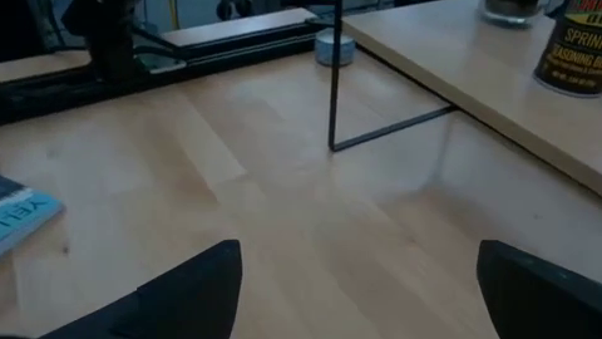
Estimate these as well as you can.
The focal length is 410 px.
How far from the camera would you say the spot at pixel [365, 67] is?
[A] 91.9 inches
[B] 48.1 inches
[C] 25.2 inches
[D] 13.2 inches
[C]

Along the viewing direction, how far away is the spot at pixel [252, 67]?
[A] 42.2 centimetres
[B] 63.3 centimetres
[B]

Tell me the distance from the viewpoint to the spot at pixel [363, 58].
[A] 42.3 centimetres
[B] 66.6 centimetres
[B]

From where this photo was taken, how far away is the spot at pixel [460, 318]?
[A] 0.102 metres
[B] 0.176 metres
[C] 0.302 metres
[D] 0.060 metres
[C]

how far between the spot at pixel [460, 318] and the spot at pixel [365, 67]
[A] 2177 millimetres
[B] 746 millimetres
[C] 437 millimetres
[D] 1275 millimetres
[C]

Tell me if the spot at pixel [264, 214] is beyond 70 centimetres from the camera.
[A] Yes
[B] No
[B]

